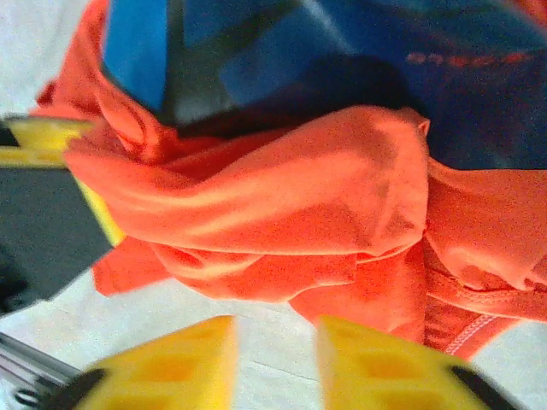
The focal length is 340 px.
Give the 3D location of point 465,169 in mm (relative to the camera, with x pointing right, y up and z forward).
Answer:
(80, 15, 136)

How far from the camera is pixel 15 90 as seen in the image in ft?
1.17

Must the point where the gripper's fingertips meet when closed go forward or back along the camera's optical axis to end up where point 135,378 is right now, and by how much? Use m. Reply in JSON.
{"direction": "back", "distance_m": 0.031}

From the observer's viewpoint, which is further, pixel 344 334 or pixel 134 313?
pixel 134 313

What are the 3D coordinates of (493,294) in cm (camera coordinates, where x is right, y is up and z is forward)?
(9.9, -3.9, 14.6)

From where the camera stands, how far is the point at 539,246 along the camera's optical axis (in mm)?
124

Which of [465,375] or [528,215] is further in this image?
[528,215]

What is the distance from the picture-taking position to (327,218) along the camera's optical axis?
0.12 m

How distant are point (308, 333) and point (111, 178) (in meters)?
0.16

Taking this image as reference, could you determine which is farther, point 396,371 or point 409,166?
point 409,166

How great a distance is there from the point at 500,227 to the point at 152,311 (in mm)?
284

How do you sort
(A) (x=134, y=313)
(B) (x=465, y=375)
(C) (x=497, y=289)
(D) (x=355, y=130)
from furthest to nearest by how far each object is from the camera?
(A) (x=134, y=313) → (C) (x=497, y=289) → (D) (x=355, y=130) → (B) (x=465, y=375)

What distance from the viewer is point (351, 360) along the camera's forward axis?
6.7 centimetres

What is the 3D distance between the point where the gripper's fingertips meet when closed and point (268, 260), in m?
0.04

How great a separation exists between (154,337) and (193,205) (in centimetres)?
26.2

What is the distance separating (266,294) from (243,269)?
14 millimetres

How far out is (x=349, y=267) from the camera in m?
0.13

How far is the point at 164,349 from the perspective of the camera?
7.2 cm

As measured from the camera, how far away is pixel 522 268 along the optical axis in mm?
129

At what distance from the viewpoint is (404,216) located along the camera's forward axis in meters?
0.12

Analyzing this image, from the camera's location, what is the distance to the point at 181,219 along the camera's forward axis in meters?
0.11

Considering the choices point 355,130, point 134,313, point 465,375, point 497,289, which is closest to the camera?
point 465,375

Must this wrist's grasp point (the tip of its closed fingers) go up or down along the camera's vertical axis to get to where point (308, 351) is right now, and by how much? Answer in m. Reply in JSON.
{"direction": "down", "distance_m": 0.062}

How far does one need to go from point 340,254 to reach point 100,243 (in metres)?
0.09

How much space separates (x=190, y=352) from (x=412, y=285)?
0.404 feet

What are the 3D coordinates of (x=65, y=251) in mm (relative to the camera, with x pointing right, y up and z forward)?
(-78, -17, 127)

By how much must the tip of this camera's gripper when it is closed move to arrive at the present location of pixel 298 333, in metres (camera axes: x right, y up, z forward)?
(0.018, -0.050, 0.131)
